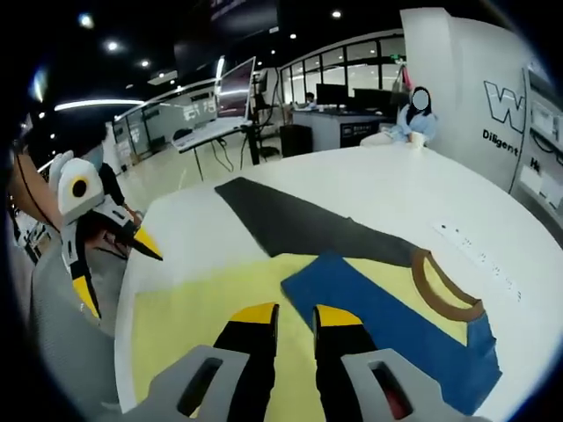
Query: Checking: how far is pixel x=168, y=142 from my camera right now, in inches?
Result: 184.4
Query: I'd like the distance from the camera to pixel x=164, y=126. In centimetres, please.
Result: 437.1
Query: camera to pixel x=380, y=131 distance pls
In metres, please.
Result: 1.847
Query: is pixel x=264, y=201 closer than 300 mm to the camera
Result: No.
